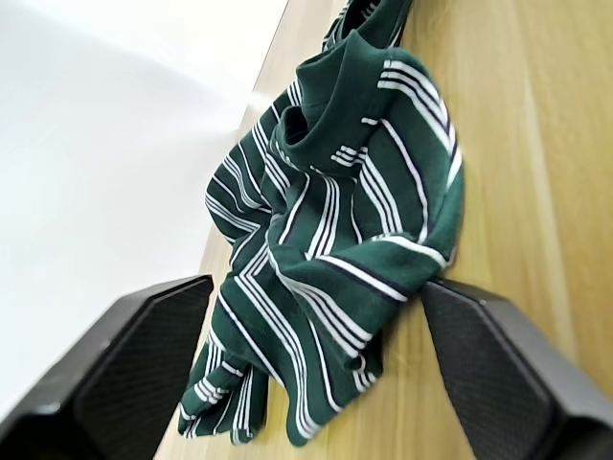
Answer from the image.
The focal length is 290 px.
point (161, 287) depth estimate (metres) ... 0.076
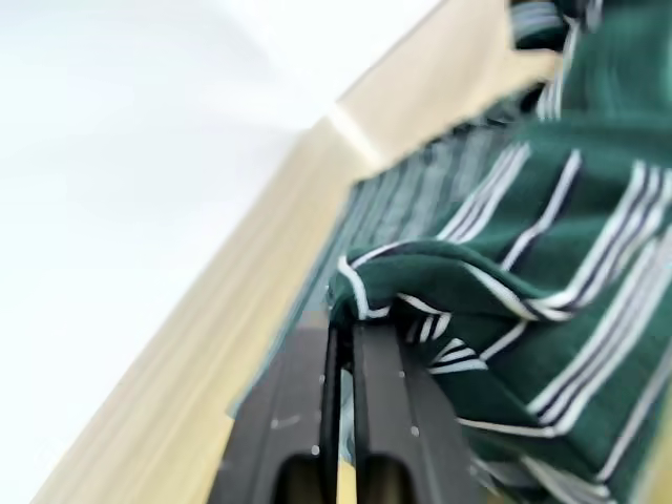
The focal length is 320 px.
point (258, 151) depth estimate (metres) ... 0.770
